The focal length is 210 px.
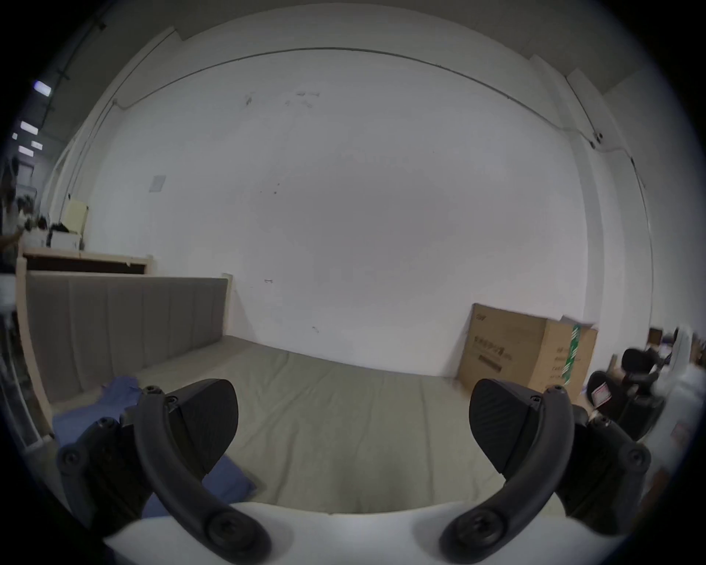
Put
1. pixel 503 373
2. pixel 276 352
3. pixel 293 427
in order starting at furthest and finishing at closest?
pixel 276 352 → pixel 503 373 → pixel 293 427

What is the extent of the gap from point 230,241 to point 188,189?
2.168 feet

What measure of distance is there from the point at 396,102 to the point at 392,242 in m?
1.144

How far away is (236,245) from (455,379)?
1617 mm

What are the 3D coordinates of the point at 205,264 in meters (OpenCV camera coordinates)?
(-1.002, -0.127, 1.189)

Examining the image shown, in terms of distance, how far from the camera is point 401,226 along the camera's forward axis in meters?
1.187

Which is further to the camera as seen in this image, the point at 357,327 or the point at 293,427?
the point at 357,327

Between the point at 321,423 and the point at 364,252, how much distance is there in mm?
894

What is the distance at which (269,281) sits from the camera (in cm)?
119.1

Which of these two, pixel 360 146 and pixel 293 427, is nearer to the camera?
pixel 293 427

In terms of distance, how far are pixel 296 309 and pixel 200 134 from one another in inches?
69.09

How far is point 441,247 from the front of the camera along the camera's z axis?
118.6 centimetres

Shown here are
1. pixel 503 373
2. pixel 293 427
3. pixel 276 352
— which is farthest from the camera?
pixel 276 352

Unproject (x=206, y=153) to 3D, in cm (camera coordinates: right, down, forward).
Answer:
(-116.6, -102.9, 118.2)

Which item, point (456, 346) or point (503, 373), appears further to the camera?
point (456, 346)

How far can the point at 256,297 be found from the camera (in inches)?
46.91

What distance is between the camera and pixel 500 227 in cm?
118.0

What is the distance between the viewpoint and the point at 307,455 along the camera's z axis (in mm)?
423

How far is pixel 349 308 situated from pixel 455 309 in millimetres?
651

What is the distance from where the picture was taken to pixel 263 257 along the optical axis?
3.904 feet

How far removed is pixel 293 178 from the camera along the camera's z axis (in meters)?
1.186

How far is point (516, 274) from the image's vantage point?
1182mm

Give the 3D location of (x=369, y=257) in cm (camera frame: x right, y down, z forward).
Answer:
(9.2, -14.7, 118.9)
